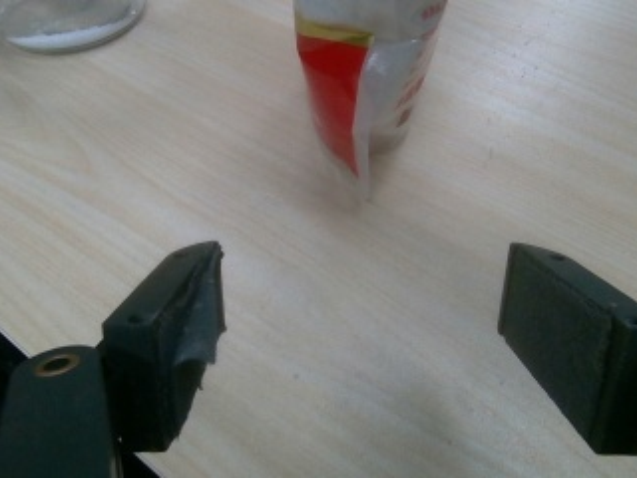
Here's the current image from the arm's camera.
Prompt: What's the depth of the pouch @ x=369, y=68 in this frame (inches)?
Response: 5.0 in

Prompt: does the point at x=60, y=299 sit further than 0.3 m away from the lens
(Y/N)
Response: N

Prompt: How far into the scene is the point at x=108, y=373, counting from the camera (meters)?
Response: 0.065 m

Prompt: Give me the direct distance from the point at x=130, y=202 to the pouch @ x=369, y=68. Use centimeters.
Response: 10.5 cm

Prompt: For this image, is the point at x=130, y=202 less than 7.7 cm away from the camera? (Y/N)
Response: N

